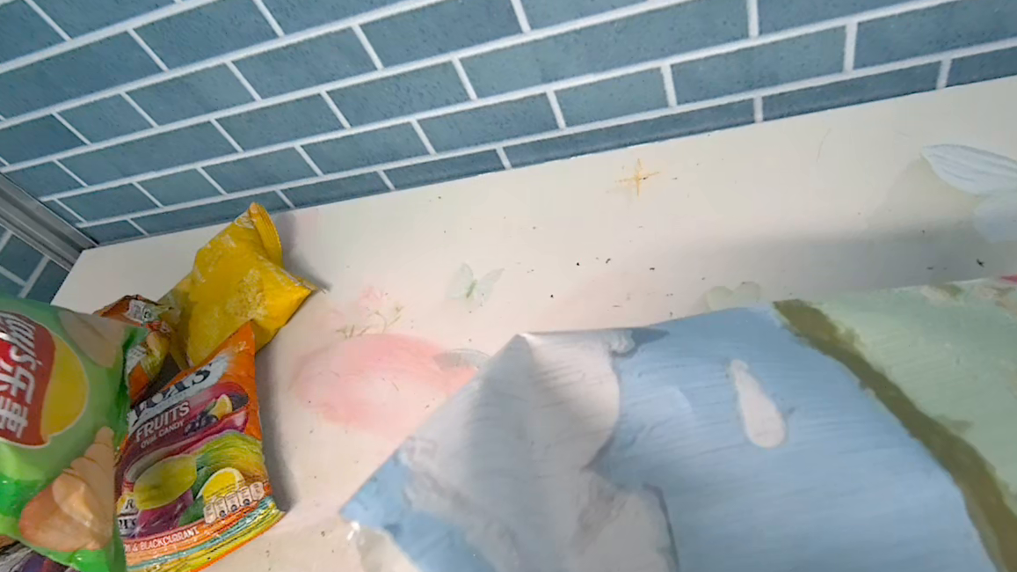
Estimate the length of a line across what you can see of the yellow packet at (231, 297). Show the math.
Physical span ~ 9.5 cm
Endpoints: (195, 256), (268, 341)
Span in the image = sqrt((268 - 195)**2 + (341 - 256)**2) = 112 px
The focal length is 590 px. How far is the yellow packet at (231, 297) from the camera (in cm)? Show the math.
Distance from the camera = focal length * physical span / span in the image = 590 * 9.5 / 112 = 50.0 cm
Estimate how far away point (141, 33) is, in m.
0.463
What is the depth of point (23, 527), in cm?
31.6
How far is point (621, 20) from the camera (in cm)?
41.4
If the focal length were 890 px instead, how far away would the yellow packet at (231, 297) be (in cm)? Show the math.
Distance from the camera = focal length * physical span / span in the image = 890 * 9.5 / 112 = 75.5 cm
